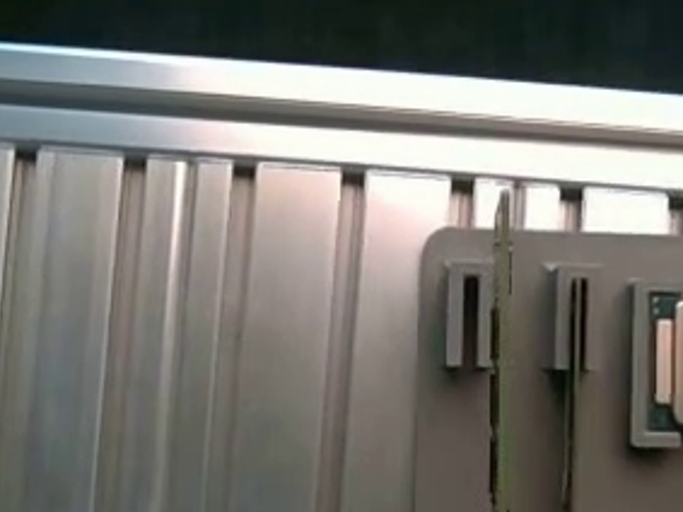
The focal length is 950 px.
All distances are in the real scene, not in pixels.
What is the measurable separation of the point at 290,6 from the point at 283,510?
987 mm

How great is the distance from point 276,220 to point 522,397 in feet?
0.358

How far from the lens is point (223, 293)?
352 millimetres

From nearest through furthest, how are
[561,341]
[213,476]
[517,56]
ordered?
[561,341] < [213,476] < [517,56]

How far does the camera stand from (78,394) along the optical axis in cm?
35.0

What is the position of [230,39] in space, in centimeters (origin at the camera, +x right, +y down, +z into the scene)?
(-13.5, -26.8, 123.6)

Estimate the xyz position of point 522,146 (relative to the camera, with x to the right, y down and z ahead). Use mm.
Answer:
(67, -40, 348)

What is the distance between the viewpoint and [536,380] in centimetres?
32.9

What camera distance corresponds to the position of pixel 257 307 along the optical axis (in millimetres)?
349

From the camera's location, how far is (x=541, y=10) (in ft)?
3.984

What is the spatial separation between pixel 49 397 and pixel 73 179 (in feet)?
0.259

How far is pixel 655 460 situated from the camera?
0.320 meters

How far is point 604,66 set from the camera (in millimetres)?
1197

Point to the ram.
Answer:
(505, 460)

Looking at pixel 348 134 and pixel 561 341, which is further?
pixel 348 134

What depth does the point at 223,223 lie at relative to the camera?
0.354 meters

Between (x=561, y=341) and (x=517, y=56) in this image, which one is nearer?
(x=561, y=341)

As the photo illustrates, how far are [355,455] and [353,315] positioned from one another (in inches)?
1.98
